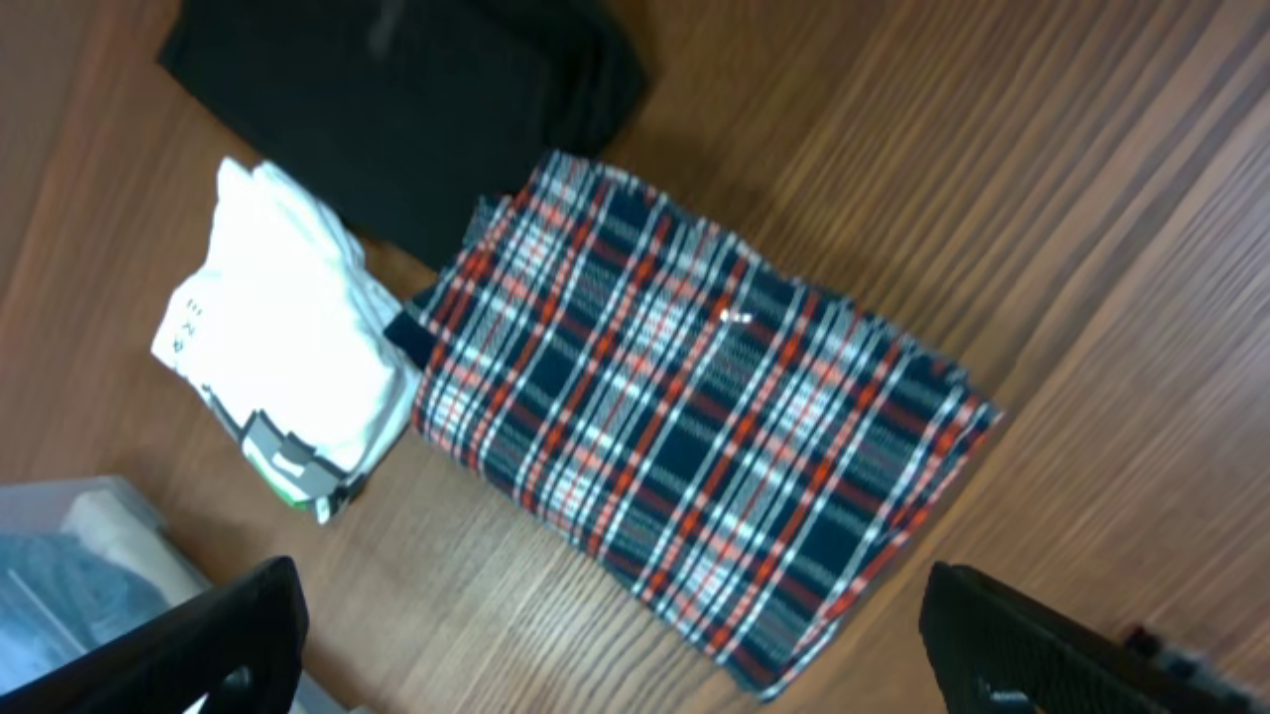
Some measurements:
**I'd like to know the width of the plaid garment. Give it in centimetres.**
My estimate is 15.8 cm.

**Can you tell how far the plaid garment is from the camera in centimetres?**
Depth: 28.2 cm.

